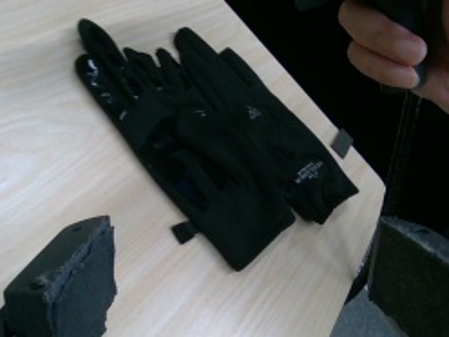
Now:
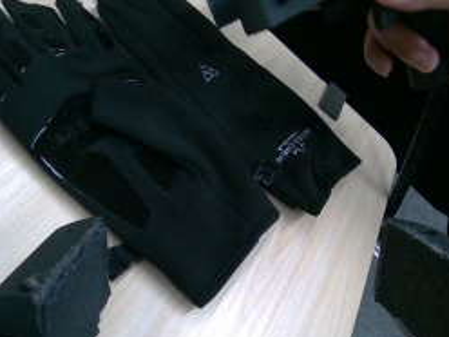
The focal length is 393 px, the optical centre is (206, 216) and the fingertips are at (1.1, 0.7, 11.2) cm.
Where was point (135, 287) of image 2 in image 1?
[196, 251]
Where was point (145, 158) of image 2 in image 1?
[208, 166]
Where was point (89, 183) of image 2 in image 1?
[172, 178]
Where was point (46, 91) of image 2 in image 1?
[148, 113]
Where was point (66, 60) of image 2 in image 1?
[161, 94]
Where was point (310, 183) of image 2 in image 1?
[319, 201]
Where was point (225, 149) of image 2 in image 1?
[261, 168]
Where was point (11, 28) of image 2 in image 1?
[130, 69]
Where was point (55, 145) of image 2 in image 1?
[152, 150]
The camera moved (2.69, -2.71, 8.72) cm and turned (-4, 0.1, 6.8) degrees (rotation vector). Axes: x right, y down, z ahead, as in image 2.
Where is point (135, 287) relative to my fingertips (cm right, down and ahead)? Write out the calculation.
In image 1: (196, 251)
Lens distortion: small
With the camera's turn undone = (196, 251) rotated by (4, -0.1, -6.8) degrees = (198, 225)
Disparity in x = 198 - 135 = 63 px
Pixels from centre = 198 - 206 = -8 px
Depth = (focal length * move right - pixels from centre * move ahead) / disparity = (393 * 2.69 - (-8) * 8.72) / 63 = (1057.17 - (-69.76)) / 63 = 1126.93 / 63 = 17.9 cm
Right of the camera = (x - centre x) * depth / focal length = (135 - 206) * 17.9 / 393 = -3.2 cm
Down from the camera = (y - centre y) * depth / focal length = (287 - 216) * 17.9 / 393 = 3.2 cm
Offset = (right, down, depth) - fingertips = (-3.2, 3.2, 17.9) - (1.1, 0.7, 11.2) = (-4.3, 2.5, 6.7) cm
Is that point where the fingertips would close? no
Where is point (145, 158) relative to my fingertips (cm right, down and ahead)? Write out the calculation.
In image 1: (208, 166)
Lens distortion: small
With the camera's turn undone = (208, 166) rotated by (4, -0.1, -6.8) degrees = (200, 138)
Disparity in x = 200 - 145 = 55 px
Pixels from centre = 200 - 206 = -6 px
Depth = (focal length * move right - pixels from centre * move ahead) / disparity = (393 * 2.69 - (-6) * 8.72) / 55 = (1057.17 - (-52.32)) / 55 = 1109.49 / 55 = 20.2 cm
Right of the camera = (x - centre x) * depth / focal length = (145 - 206) * 20.2 / 393 = -3.1 cm
Down from the camera = (y - centre y) * depth / focal length = (158 - 216) * 20.2 / 393 = -3.0 cm
Offset = (right, down, depth) - fingertips = (-3.1, -3.0, 20.2) - (1.1, 0.7, 11.2) = (-4.2, -3.7, 9.0) cm
Is that point where the fingertips would close? no
